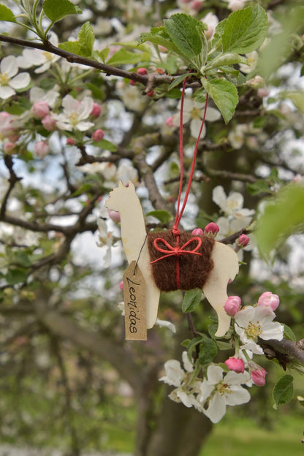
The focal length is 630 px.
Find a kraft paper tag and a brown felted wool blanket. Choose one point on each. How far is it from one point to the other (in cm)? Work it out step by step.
Kraft paper tag: pixel (134, 303), depth ~ 35.2 cm
Brown felted wool blanket: pixel (186, 261), depth ~ 34.9 cm
Offset across the image ~ 3.7 cm
Depth offset = 35.2 - 34.9 = 0.3 cm
Straight-line distance = sqrt(offset across the image**2 + depth offset**2) = sqrt(3.7**2 + 0.3**2) = 3.7 cm
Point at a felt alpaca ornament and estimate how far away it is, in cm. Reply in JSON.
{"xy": [173, 251], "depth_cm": 34.7}
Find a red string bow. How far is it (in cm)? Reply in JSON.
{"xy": [176, 248], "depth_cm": 34.8}
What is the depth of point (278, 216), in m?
0.219
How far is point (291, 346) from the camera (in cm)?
33.6
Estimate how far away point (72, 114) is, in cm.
46.2
